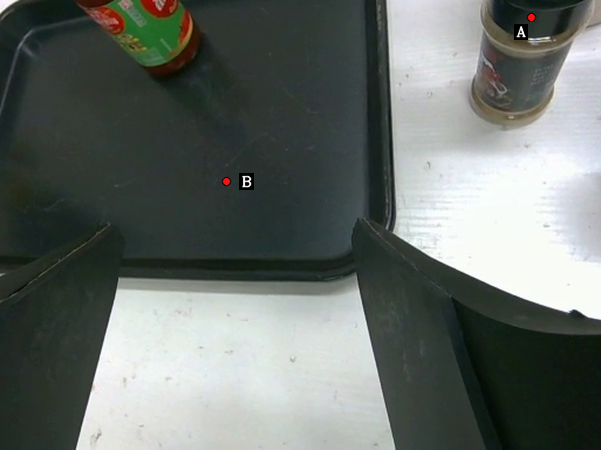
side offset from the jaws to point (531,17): Right by 111 millimeters.
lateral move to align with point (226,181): Left by 10 millimeters.
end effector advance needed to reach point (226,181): 107 millimeters.
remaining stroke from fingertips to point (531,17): 73 millimeters.
